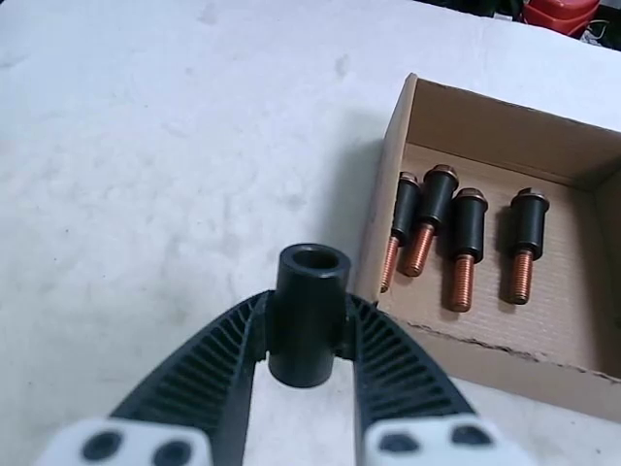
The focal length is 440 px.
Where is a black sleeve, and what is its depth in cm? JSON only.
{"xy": [310, 306], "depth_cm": 11.8}
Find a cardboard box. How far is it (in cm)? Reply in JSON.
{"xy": [505, 367], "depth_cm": 18.3}
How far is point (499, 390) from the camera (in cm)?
20.7
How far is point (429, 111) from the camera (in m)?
0.262
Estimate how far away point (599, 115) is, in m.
0.337
